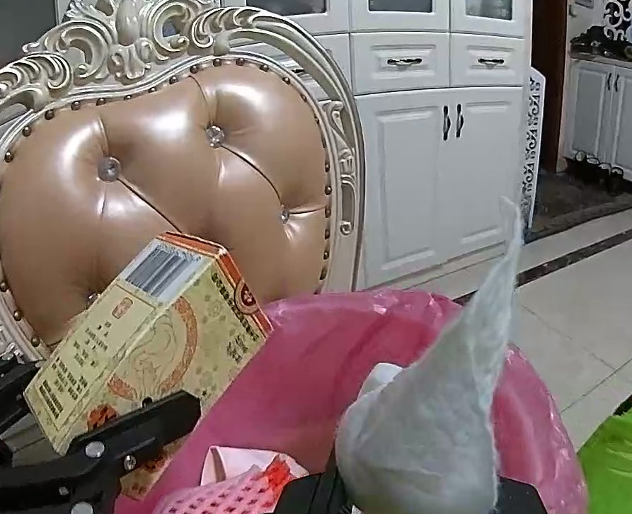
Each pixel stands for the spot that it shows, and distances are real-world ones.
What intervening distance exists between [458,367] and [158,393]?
0.396 feet

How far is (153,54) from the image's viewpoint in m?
0.454

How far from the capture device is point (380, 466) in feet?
0.247

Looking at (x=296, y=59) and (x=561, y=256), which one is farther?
(x=561, y=256)

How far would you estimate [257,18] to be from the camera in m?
0.510

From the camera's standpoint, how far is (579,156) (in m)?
2.765

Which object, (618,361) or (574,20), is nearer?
(618,361)

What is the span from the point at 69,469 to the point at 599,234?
99.00 inches

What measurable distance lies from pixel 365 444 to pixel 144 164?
1.338 feet

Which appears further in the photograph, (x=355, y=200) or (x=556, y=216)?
(x=556, y=216)

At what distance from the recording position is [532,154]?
183.0 cm

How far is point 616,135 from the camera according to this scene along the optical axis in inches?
95.97

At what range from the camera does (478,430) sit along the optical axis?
0.224 feet

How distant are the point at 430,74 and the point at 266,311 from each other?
136.1cm

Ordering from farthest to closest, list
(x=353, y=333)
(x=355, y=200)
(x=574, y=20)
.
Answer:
(x=574, y=20)
(x=355, y=200)
(x=353, y=333)

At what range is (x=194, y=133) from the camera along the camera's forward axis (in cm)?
44.6

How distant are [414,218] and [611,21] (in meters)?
2.558

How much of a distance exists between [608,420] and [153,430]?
0.855 feet

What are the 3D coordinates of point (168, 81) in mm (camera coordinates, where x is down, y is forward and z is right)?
(-211, 469, -179)

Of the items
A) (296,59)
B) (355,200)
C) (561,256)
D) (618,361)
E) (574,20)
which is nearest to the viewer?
(296,59)

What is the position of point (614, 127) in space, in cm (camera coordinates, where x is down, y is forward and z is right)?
(-101.2, 243.7, 197.7)

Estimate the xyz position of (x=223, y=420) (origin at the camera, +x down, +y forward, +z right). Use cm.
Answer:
(11.5, 30.1, -7.2)

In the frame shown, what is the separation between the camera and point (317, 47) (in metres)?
0.544
